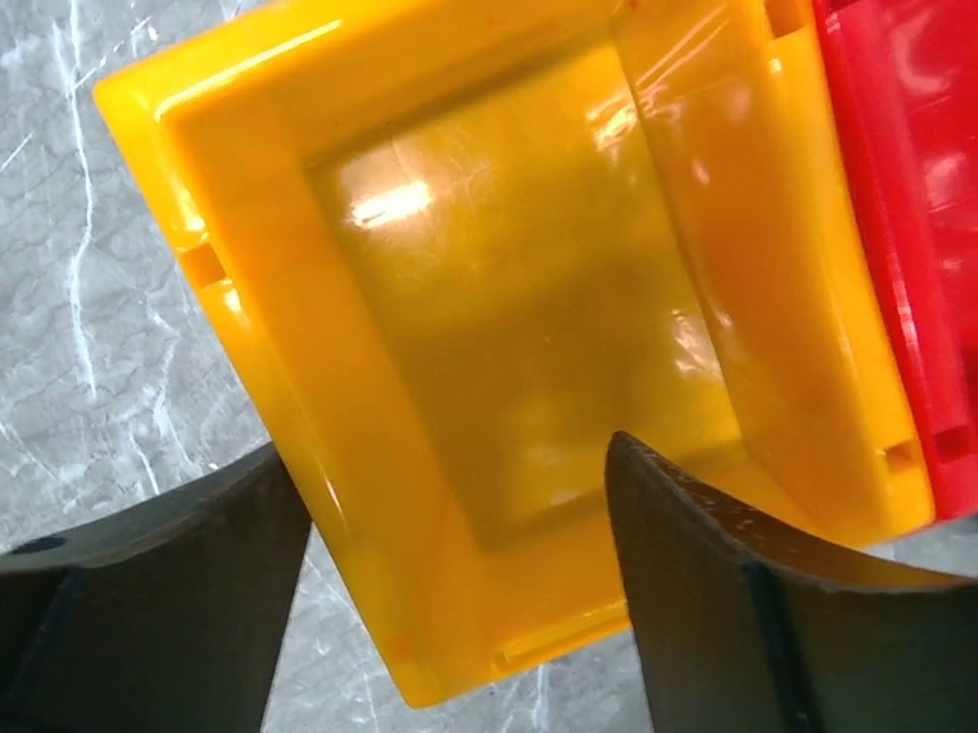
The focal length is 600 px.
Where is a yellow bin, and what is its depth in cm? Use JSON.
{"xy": [483, 235], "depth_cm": 18.3}
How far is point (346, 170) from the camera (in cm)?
17.7
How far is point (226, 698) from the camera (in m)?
0.097
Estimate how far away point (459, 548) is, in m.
0.188
